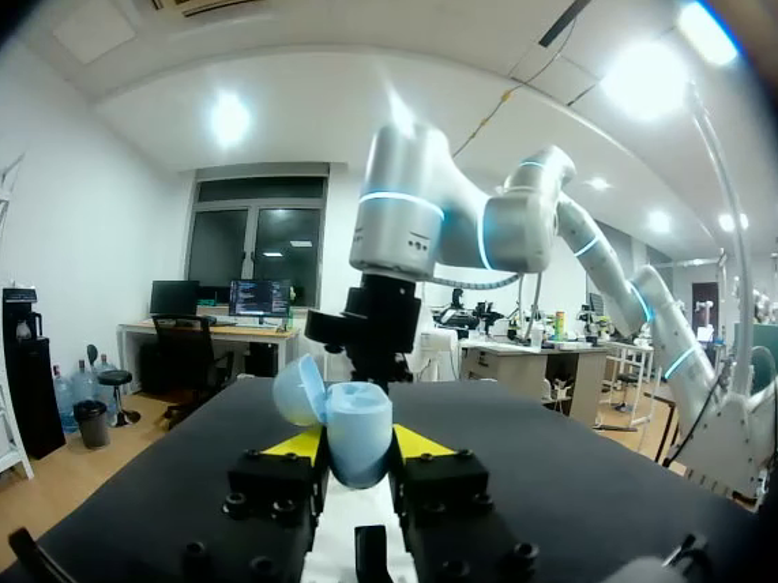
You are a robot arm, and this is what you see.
1. I'd like the distance from the camera to the earbud case. Report lengths in centimeters. Number only.
11
2. Give me the range from the camera to the lid. Report lengths in centimeters. Number only.
12
3. Can you tell whether the lid is broader than 6 cm? Yes or no?
no
